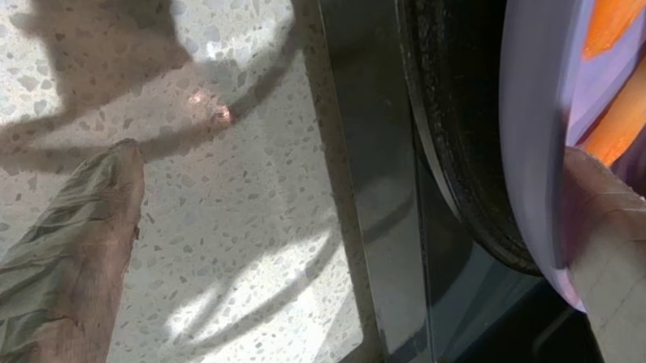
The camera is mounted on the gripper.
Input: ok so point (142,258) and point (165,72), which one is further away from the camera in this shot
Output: point (142,258)
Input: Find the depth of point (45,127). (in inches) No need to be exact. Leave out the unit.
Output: 5
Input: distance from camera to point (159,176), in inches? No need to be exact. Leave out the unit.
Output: 6
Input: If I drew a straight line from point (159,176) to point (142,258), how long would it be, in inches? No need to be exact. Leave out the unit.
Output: 1
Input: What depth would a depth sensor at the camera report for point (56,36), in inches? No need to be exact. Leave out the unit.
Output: 5
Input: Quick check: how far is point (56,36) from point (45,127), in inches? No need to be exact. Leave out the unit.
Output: 1
